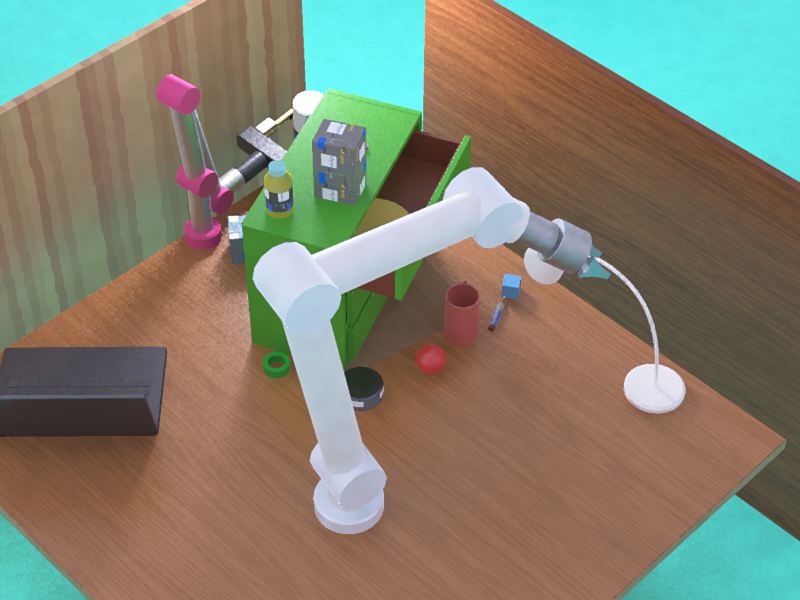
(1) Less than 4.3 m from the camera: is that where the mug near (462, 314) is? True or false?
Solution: true
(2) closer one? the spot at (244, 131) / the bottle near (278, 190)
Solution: bottle near (278, 190)
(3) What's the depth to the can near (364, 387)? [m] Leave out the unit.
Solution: 3.10
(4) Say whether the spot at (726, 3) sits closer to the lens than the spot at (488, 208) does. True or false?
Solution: false
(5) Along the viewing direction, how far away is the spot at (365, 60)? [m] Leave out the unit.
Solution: 4.78
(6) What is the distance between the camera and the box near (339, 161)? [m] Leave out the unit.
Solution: 2.96
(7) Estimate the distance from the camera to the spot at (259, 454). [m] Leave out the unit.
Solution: 3.04
